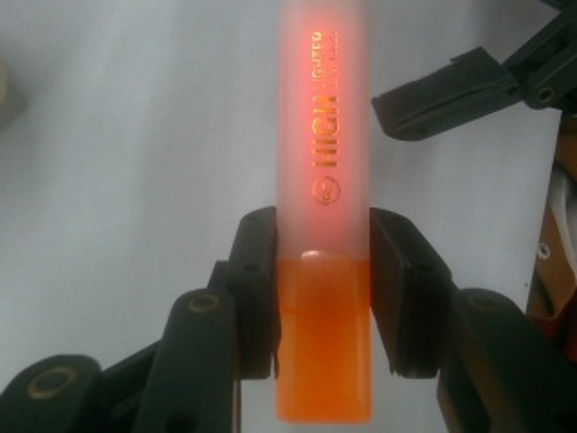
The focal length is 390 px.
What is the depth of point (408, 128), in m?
0.123
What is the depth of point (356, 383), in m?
0.082
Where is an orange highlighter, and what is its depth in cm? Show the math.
Location: (323, 206)
Edge pixels: (278, 211), (368, 211)
Apparent size = 368 - 278 = 90 px
Real size ~ 2.0 cm
Distance from the camera = focal length * real size / apparent size = 390 * 2.0 / 90 = 8.7 cm
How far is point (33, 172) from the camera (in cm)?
15.9
